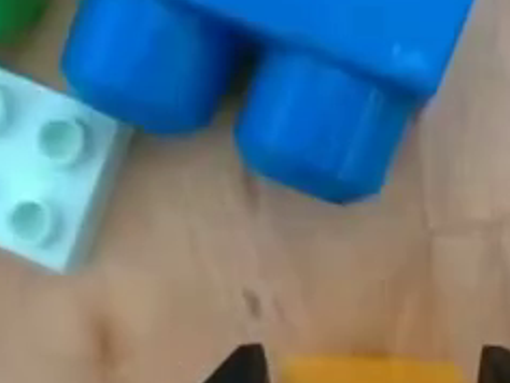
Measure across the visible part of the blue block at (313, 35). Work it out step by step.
True size ≈ 5.8 cm
Opposite edges: (69, 35), (459, 35)
Size in pixels = 459 - 69 = 390 px
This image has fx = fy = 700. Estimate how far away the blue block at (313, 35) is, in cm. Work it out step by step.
Depth = focal length · true size / size in pixels = 700 · 5.8 / 390 = 10.4 cm
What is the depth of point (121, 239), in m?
0.14
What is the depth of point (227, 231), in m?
0.14
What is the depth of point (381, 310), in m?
0.13
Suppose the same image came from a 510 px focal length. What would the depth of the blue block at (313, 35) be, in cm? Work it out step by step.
Depth = focal length · true size / size in pixels = 510 · 5.8 / 390 = 7.6 cm
